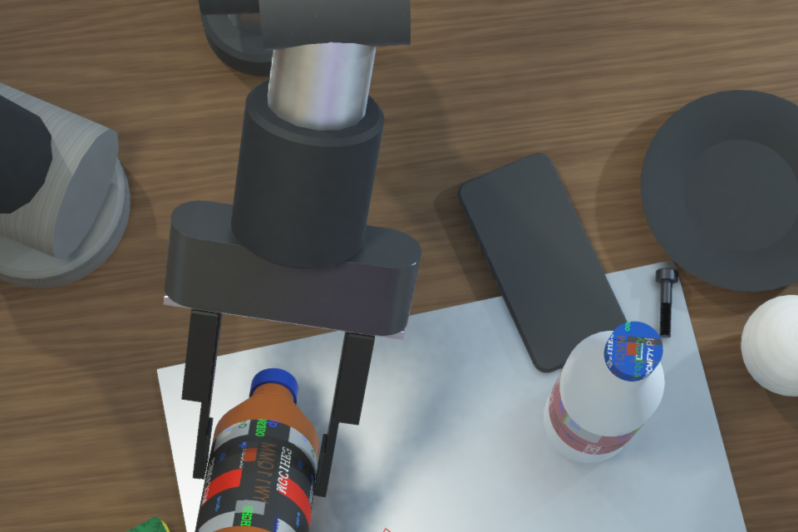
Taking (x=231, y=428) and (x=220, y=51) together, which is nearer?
(x=231, y=428)

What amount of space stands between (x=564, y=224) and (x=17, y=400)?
0.388 meters

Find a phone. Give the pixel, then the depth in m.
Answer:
(539, 258), 1.178 m

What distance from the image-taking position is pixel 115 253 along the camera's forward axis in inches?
46.79

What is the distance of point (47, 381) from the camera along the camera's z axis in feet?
3.825

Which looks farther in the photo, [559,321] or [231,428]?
[559,321]

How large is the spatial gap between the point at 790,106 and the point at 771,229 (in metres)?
0.086

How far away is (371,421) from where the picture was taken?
1158 mm

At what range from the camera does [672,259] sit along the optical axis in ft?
3.835

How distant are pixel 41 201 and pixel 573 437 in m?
0.360

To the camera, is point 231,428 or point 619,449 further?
point 619,449

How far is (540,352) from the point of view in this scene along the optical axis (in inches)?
45.76

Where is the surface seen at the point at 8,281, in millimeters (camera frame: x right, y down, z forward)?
(-264, 10, 1174)

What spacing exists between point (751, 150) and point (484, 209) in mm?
192

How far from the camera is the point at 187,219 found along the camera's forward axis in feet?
3.004

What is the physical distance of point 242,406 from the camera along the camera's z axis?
1029 mm

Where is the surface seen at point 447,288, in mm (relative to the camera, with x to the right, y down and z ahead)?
(33, 15, 1183)

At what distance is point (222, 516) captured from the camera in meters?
0.949
